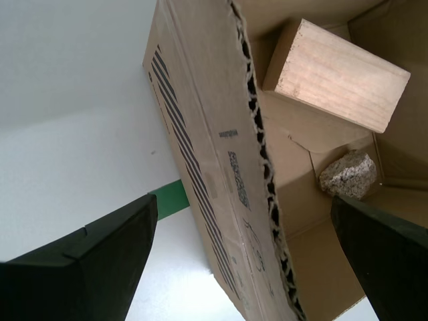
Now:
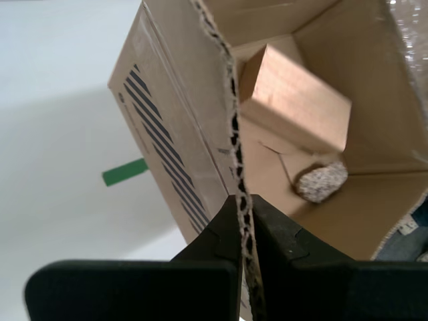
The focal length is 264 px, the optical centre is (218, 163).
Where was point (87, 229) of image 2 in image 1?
[108, 130]
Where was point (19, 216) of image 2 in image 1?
[28, 98]
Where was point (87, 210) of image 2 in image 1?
[111, 107]
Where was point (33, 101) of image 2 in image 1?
out of view
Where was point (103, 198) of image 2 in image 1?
[131, 96]
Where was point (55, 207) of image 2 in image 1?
[71, 96]
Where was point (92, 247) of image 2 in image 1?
[113, 152]
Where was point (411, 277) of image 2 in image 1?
on the gripper
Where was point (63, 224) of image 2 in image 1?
[80, 118]
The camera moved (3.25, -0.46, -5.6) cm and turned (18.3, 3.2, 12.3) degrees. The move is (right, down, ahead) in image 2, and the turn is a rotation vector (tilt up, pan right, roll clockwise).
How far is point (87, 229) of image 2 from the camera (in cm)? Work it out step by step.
In image 1: (108, 130)
Lens distortion: small
Corrected for the turn = (108, 130) rotated by (-18.3, -3.2, -12.3) degrees = (92, 242)
Shift in y = 242 - 229 = 13 px
Pixels from centre = 242 - 163 = 79 px
Depth = (focal length * move down - pixels from centre * move ahead) / shift = (264 * (-0.46) - 79 * (-5.6)) / 13 = (-121.44 - (-442.4)) / 13 = 320.96 / 13 = 24.7 cm
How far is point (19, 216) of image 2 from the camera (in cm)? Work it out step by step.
In image 1: (28, 98)
Lens distortion: small
Corrected for the turn = (28, 98) rotated by (-18.3, -3.2, -12.3) degrees = (4, 227)
Shift in x = 4 - 19 = -15 px
Pixels from centre = 4 - 218 = -214 px
Depth = (focal length * move right - pixels from centre * move ahead) / shift = (264 * 3.25 - (-214) * (-5.6)) / (-15) = (858 - 1198.4) / (-15) = -340.4 / (-15) = 22.7 cm
